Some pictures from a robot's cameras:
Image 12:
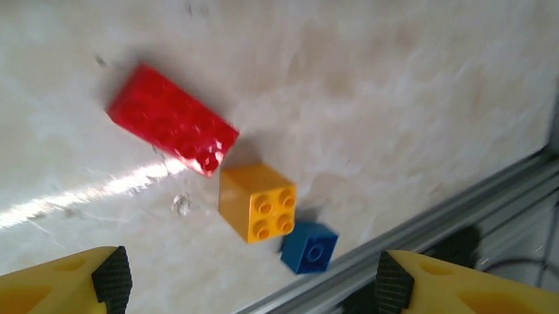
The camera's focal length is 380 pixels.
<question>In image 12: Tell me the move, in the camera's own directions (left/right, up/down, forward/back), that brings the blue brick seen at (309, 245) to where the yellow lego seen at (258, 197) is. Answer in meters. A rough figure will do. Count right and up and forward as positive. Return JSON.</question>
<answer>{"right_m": -0.04, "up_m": 0.05, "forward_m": -0.06}</answer>
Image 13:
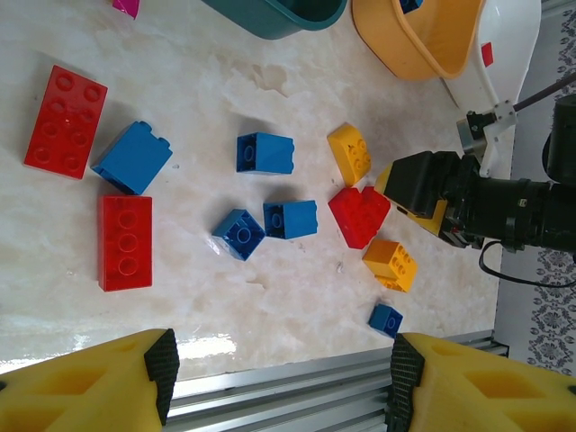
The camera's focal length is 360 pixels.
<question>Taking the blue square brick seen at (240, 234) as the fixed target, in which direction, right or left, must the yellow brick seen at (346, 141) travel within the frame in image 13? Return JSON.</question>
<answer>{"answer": "left"}</answer>
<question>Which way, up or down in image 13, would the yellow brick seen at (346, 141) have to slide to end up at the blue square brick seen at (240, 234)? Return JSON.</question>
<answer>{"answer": "down"}</answer>
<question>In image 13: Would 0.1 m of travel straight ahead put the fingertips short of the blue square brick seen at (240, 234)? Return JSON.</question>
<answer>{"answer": true}</answer>
